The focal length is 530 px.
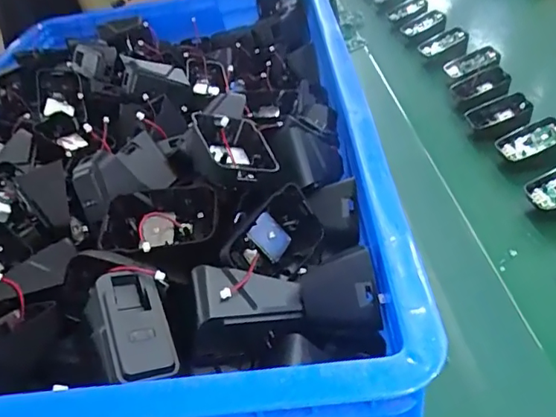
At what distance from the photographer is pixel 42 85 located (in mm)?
578

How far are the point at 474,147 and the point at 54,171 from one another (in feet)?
1.46

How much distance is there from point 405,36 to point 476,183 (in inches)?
16.83

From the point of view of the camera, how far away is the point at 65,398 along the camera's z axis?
0.750ft

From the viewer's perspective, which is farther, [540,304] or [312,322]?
[540,304]

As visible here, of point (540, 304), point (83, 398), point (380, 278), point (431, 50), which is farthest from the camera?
point (431, 50)

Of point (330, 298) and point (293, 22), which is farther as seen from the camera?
point (293, 22)

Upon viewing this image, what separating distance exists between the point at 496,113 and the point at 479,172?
0.316 ft

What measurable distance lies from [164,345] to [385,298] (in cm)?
11.3

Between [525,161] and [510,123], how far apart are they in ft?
0.21

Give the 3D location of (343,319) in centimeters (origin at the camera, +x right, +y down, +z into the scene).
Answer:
(3.4, 5.8, 27.7)

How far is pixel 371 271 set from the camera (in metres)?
0.28

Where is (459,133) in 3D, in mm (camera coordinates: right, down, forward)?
(223, -92, 643)

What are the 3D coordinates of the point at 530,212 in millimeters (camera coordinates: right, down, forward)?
(248, 4, 509)

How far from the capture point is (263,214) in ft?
1.05

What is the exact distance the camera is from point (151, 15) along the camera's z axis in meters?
0.74

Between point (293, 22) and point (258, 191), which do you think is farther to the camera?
point (293, 22)

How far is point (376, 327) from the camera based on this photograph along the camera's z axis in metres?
0.28

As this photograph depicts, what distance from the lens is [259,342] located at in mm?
283

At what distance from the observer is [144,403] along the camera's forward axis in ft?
0.73

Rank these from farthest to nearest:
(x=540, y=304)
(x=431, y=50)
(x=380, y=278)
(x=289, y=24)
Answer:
(x=431, y=50) > (x=289, y=24) > (x=540, y=304) > (x=380, y=278)

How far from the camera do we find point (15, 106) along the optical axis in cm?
57.5

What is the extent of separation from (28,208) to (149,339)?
0.766ft
